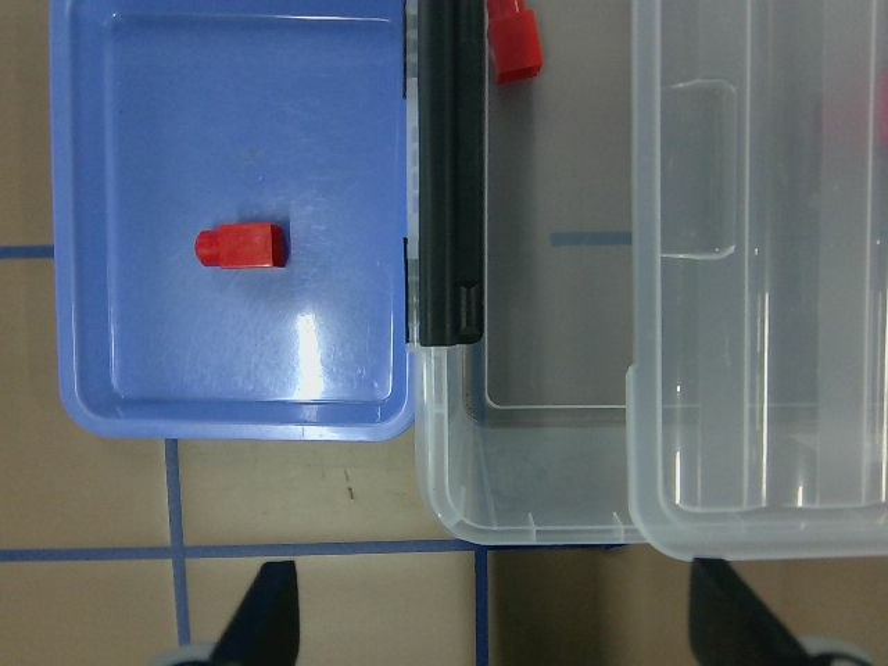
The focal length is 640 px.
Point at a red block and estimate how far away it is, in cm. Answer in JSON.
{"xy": [254, 243], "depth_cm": 45.9}
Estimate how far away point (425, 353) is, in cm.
32.1
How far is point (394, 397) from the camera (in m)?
0.495
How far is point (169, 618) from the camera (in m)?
0.514
